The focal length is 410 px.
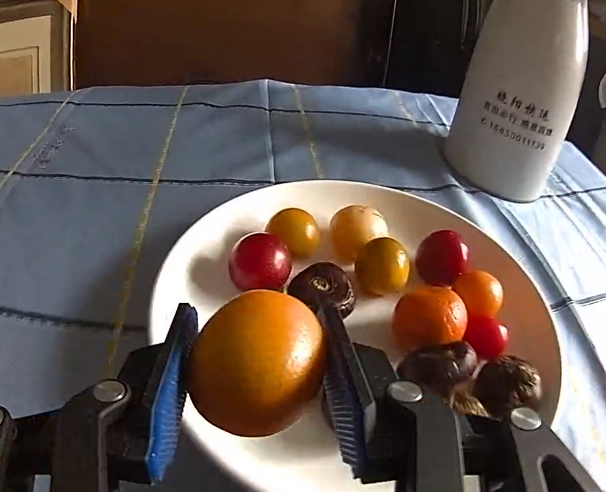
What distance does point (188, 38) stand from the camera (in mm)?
952

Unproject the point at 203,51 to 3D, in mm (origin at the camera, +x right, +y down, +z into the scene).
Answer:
(-259, -522, 979)

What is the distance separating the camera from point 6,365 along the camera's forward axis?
0.190 metres

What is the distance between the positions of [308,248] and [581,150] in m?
1.484

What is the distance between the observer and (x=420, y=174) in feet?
1.395

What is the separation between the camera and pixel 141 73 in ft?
3.188

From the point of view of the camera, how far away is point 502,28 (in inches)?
13.44

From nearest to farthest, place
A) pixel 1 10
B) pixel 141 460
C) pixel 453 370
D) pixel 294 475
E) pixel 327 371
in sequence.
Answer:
pixel 141 460 → pixel 327 371 → pixel 294 475 → pixel 453 370 → pixel 1 10

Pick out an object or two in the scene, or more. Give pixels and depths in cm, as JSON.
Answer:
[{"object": "smooth orange", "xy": [259, 362], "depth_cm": 9.3}, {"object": "cherry tomatoes", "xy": [260, 261], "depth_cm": 24.0}, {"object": "white plate", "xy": [196, 256], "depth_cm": 25.1}]

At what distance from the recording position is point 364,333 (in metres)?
0.251

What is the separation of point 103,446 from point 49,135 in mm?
439

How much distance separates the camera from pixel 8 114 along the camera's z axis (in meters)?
0.407

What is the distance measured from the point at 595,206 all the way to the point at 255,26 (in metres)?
0.916

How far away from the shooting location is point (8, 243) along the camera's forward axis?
25.9 centimetres

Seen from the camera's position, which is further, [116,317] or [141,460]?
[116,317]

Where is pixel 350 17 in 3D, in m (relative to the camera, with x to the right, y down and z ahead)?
(0.149, -0.629, 1.002)

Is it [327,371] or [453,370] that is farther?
[453,370]

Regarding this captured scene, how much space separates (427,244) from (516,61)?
9.12 inches
